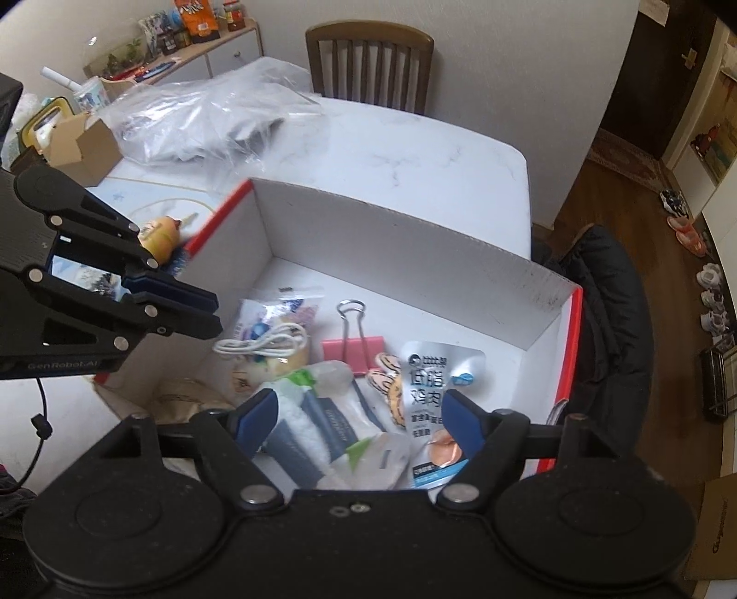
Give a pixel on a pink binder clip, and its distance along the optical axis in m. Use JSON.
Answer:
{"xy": [353, 350], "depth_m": 0.265}

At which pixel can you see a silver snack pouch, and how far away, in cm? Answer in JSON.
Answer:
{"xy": [431, 392], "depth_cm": 24.2}

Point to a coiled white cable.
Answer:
(263, 343)

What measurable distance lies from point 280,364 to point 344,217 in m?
0.121

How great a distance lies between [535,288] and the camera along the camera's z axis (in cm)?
21.9

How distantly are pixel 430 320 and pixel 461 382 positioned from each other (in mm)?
71

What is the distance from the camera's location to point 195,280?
9.29 inches

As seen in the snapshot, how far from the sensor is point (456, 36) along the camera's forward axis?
2.355 feet

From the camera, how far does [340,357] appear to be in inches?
10.43

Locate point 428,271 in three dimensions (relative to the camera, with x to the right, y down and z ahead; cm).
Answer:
(4.7, -3.5, 26.1)

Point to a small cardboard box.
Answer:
[81, 143]

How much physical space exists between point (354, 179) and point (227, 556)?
0.414m

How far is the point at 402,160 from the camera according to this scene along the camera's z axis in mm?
416

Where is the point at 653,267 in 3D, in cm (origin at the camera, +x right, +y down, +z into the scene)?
(142.9, -24.6, 122.8)

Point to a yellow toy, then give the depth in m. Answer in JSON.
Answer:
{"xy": [159, 233], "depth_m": 0.311}

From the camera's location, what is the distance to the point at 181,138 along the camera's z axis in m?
0.372

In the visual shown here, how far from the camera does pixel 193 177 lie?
0.410m

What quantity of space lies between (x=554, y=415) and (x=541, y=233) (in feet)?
4.406

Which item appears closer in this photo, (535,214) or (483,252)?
(483,252)

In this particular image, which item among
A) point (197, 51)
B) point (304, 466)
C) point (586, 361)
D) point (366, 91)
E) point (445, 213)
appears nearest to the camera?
point (304, 466)

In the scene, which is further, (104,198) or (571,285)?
(104,198)

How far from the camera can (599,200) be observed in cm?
142.6
